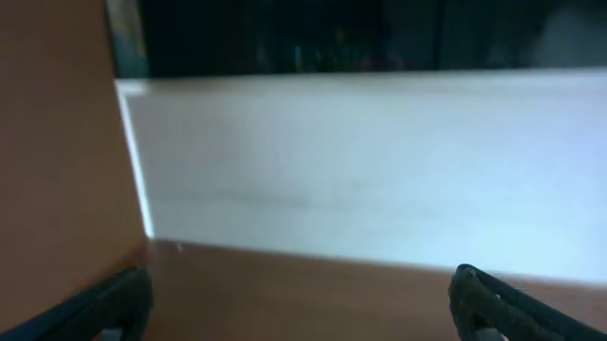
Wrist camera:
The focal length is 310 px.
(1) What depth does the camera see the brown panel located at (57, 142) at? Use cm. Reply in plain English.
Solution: The camera is separated from the brown panel located at (57, 142) by 55.3 centimeters.
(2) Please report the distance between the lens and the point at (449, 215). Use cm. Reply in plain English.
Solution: The point at (449, 215) appears at a camera distance of 61.2 centimeters.
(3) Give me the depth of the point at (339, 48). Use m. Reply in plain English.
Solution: The camera sees the point at (339, 48) at a depth of 0.612 meters.
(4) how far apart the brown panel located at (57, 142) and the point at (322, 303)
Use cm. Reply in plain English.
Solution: The estimated distance from the point at (322, 303) to the brown panel located at (57, 142) is 56.4 centimeters.
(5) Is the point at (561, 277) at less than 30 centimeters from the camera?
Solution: no
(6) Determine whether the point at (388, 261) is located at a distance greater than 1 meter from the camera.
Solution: no
